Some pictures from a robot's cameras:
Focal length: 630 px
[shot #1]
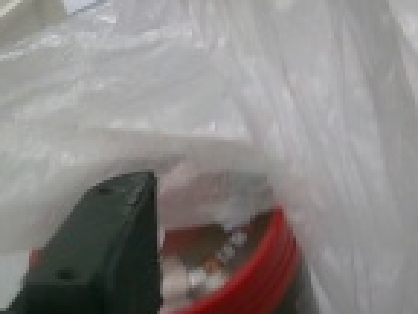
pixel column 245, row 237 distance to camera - 0.13 m
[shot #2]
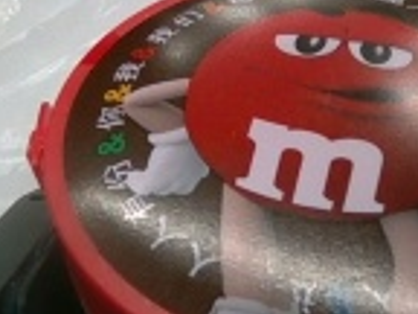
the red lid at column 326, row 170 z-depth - 0.07 m
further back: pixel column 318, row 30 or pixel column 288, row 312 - pixel column 318, row 30
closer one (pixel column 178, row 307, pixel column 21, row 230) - pixel column 178, row 307
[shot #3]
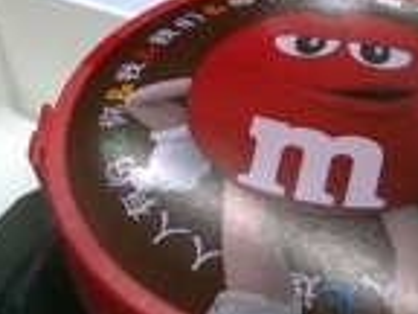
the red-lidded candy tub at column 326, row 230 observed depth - 0.06 m
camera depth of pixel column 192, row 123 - 0.08 m
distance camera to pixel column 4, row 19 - 0.36 m
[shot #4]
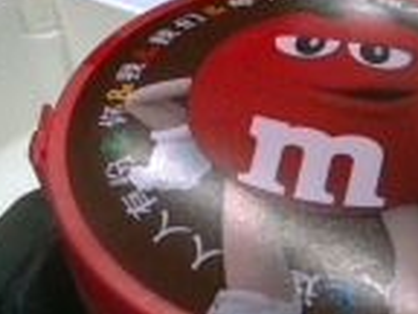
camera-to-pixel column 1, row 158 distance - 0.37 m
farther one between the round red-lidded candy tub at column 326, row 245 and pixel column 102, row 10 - pixel column 102, row 10
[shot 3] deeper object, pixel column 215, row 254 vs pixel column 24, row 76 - pixel column 24, row 76
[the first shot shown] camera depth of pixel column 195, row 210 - 0.14 m
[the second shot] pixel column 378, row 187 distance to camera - 0.07 m
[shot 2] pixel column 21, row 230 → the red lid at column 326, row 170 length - 0.04 m
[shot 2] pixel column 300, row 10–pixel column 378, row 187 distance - 0.03 m
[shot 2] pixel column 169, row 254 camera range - 0.06 m
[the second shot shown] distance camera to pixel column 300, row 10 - 0.09 m
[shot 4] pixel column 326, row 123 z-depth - 0.07 m
